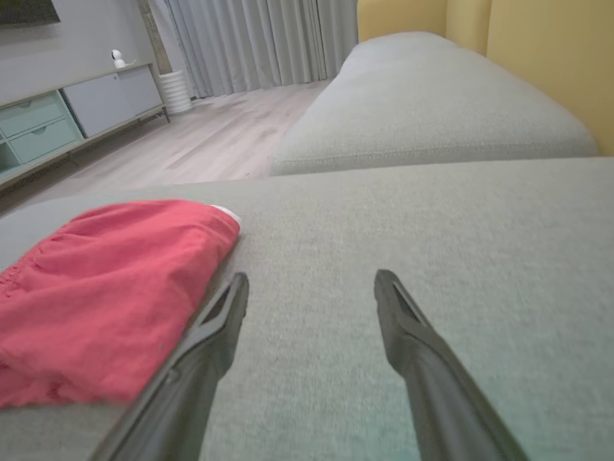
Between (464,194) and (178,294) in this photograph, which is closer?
(178,294)

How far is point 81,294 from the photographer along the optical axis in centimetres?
17.4

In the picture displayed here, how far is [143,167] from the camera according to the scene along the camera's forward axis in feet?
6.29

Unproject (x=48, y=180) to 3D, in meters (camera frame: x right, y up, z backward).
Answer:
(-1.714, 0.334, -2.078)

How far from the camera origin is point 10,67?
2021 millimetres

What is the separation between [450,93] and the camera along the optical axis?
647 millimetres

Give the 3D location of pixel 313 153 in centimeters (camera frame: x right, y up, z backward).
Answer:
(1.1, 13.8, -58.1)

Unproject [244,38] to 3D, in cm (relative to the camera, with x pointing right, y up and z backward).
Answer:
(-66.5, 203.6, -349.9)

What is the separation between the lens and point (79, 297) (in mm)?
173

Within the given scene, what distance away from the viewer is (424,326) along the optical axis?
0.259 ft

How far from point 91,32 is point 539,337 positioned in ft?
11.58

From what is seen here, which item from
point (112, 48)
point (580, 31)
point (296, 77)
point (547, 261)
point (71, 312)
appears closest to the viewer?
point (71, 312)

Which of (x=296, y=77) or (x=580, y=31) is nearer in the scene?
(x=580, y=31)

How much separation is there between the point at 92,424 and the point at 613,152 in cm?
73.1

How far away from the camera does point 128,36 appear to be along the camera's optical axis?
3.01 metres

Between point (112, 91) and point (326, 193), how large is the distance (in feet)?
8.78

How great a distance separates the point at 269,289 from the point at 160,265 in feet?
0.23

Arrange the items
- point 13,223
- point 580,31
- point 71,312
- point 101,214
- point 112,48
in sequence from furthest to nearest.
point 112,48 → point 580,31 → point 13,223 → point 101,214 → point 71,312

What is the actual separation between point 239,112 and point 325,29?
4.412 ft

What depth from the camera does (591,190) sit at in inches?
10.36

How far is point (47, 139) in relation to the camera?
75.06 inches

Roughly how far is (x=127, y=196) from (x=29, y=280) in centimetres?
26.6

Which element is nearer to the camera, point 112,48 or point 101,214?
point 101,214
